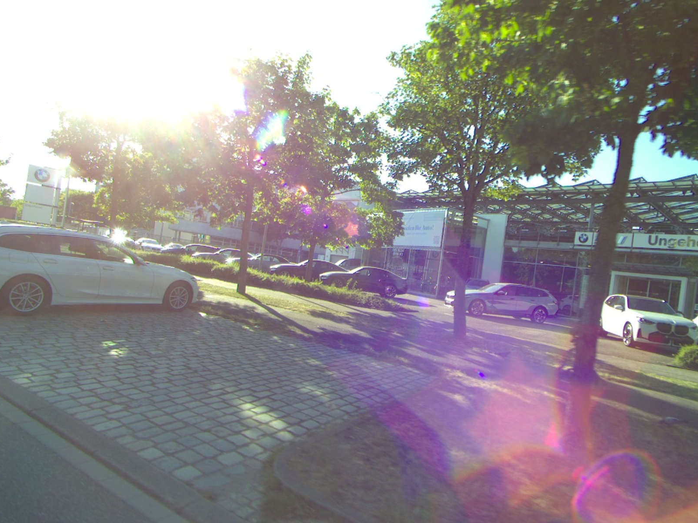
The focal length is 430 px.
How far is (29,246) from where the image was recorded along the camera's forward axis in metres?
7.40

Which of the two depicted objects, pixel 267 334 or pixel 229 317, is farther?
pixel 229 317

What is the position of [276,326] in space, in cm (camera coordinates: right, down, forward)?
(-153, 134, 920)

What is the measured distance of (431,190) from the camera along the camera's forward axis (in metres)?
12.4

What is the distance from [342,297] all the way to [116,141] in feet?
38.3

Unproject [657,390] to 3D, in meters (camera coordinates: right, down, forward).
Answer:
(5.52, 2.22, 7.41)

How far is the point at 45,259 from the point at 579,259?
2713 cm

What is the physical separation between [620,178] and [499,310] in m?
14.8

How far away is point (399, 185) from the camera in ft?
37.1

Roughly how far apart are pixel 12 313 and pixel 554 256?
2908 cm

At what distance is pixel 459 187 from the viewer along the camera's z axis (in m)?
10.5

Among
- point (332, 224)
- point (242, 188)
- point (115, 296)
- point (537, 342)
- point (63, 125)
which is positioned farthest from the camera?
point (63, 125)

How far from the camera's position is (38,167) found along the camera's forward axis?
115 ft

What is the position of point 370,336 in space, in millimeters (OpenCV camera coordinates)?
(471, 1576, 9291)

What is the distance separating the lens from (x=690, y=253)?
71.6 ft

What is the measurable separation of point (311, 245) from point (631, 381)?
12.7 metres

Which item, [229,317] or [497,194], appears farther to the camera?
[497,194]

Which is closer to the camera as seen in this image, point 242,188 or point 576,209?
point 242,188

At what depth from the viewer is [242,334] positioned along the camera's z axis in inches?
319

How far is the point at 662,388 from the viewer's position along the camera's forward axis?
7.61m

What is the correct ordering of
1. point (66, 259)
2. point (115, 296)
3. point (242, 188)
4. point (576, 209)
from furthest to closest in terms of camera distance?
1. point (576, 209)
2. point (242, 188)
3. point (115, 296)
4. point (66, 259)

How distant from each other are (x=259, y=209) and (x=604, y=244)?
15.7 meters

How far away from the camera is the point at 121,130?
1782 centimetres
